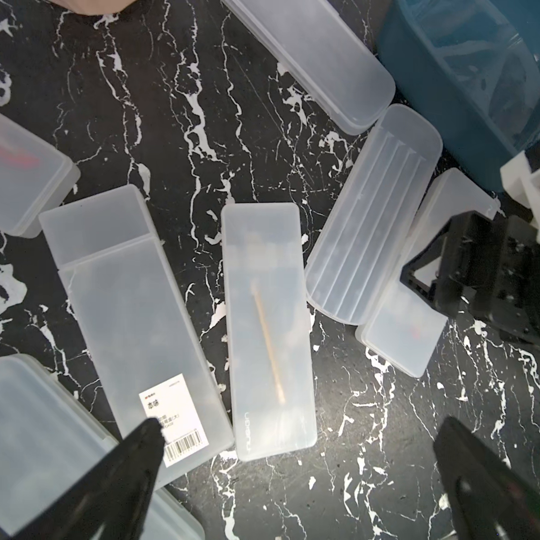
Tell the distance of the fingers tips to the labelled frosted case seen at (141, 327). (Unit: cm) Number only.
18.1

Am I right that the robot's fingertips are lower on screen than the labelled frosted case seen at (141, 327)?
yes

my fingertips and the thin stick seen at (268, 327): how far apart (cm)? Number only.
16.3

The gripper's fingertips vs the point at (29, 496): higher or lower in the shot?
higher

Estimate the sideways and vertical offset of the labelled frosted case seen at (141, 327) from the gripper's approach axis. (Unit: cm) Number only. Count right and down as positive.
-12.2, 5.6

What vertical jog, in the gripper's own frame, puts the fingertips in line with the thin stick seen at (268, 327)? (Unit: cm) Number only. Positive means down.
7.3

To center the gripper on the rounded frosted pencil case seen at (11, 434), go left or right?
left

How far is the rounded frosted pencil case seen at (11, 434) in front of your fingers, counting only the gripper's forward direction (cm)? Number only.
7.5

